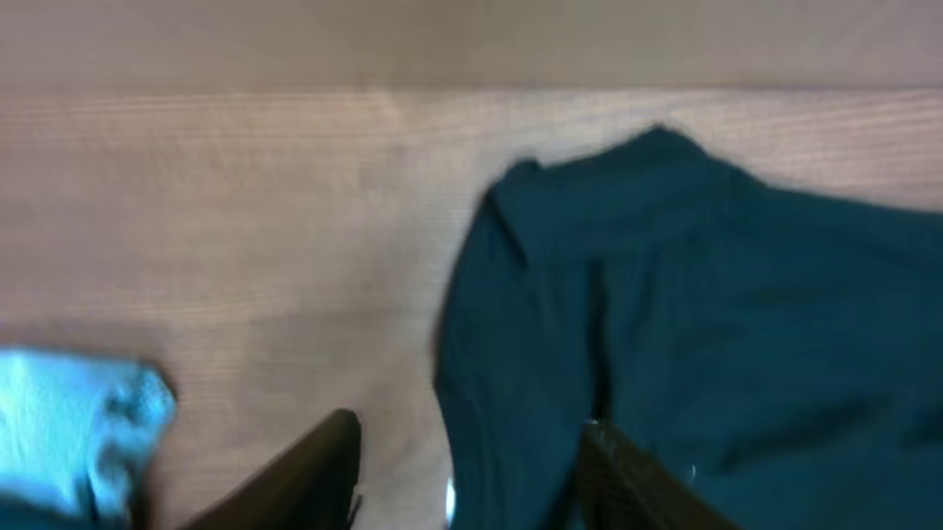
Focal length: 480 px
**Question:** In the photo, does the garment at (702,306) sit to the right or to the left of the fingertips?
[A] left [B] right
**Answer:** [B] right

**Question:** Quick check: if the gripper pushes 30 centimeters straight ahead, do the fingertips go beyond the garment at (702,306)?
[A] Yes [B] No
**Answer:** [A] Yes

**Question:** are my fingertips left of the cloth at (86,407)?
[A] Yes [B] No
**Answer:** [B] No

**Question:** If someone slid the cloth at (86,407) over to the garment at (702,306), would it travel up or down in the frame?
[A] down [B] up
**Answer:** [B] up

